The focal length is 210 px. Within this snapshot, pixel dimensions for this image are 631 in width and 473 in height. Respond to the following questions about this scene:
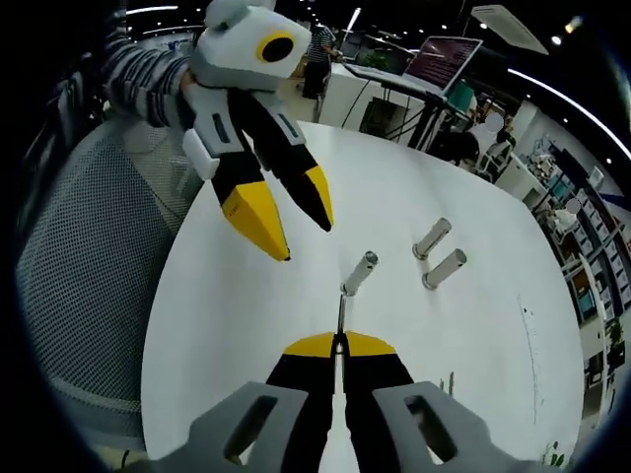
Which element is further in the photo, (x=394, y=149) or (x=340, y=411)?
(x=394, y=149)

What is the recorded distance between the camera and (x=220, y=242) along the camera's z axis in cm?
21.5

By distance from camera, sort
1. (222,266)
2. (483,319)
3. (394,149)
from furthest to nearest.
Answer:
(394,149)
(483,319)
(222,266)

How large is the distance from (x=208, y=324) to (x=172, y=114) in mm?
190

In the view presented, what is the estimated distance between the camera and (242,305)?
0.593 feet

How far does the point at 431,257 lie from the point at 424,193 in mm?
164

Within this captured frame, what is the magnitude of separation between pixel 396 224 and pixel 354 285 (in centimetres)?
14.5

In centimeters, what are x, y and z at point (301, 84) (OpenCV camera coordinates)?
(-57.4, -333.9, 350.5)

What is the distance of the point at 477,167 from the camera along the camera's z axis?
181.9 centimetres

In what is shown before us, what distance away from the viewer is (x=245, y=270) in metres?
0.204

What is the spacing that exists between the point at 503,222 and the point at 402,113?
1.893 meters

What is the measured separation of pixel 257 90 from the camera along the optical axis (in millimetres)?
127

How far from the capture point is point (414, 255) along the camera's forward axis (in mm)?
271

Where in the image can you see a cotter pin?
(339,312)

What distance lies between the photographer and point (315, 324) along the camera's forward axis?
0.615ft

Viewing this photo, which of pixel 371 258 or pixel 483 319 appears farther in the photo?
pixel 483 319

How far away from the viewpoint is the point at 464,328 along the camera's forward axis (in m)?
0.216

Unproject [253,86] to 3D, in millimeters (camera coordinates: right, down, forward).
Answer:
(-56, -117, 118)
